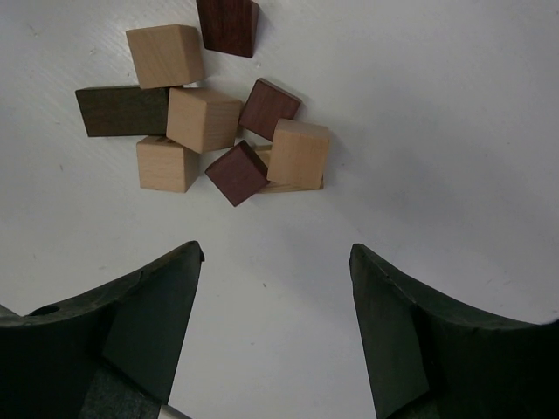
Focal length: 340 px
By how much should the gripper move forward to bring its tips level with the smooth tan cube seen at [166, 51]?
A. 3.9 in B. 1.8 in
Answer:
A.
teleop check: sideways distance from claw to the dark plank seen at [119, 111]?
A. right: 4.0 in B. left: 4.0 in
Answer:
B.
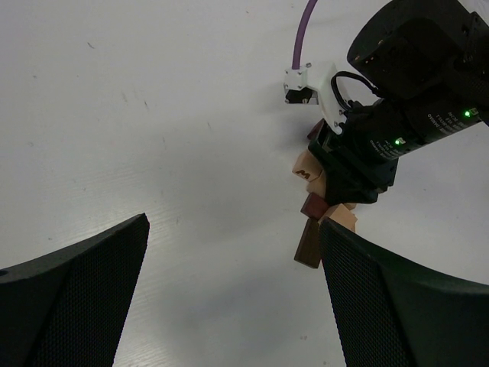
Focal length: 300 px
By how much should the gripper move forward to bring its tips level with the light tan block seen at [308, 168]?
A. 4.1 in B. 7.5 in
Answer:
B.
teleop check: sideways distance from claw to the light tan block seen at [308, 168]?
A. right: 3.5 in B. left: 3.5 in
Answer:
A.
